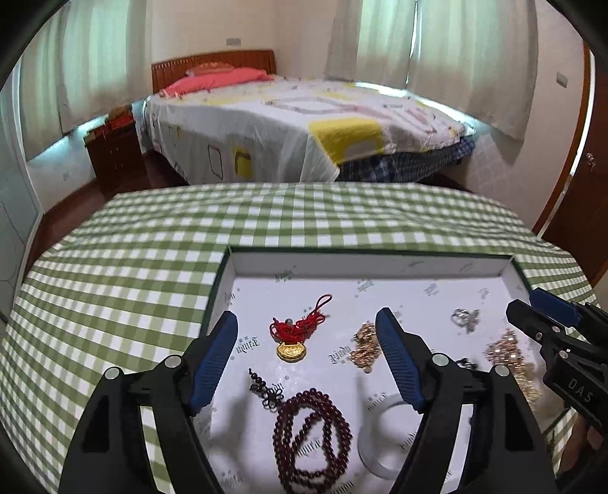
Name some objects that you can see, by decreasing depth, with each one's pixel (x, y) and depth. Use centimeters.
1. red pillow: [208, 67], 137.0 cm
2. red pillow: [187, 85], 128.1 cm
3. bed: [282, 129], 40.8 cm
4. white box: [457, 304], 20.2 cm
5. silver ring: [462, 318], 19.0 cm
6. rose gold jewelry: [368, 349], 17.0 cm
7. gold pendant: [293, 353], 16.4 cm

